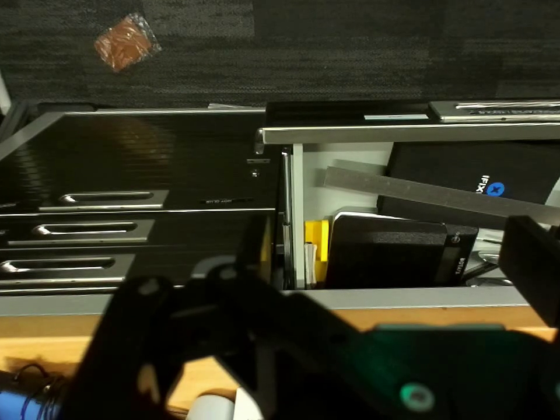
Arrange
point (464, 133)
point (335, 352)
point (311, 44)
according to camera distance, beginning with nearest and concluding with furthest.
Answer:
point (335, 352) → point (464, 133) → point (311, 44)

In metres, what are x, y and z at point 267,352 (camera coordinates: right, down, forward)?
(-0.003, 0.032, 0.096)

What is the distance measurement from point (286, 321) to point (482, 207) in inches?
19.81

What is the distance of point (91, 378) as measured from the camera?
8.0 cm

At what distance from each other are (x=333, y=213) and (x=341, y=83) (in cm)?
87.5

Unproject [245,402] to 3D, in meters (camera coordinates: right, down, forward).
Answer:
(-0.041, 0.229, 0.512)

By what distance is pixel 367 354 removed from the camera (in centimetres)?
7.5

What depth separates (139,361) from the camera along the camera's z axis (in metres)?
0.084

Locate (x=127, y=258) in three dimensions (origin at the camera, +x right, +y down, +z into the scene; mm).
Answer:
(-204, 66, 591)

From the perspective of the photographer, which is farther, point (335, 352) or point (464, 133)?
point (464, 133)

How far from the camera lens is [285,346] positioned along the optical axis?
3.45 inches

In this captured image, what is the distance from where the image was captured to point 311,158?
51.4cm

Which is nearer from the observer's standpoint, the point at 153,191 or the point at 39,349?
the point at 39,349

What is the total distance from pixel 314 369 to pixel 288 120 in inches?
16.86

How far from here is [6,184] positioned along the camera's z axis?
2.478ft

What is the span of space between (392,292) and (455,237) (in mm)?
112

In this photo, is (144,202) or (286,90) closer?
(144,202)

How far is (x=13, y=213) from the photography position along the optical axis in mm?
682

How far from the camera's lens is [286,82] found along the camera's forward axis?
132.9 cm

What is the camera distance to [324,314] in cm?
9.0

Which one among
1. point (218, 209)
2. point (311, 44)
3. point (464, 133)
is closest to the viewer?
point (464, 133)

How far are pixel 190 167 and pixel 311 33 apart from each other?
68.1cm

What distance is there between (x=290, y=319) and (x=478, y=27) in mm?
1456
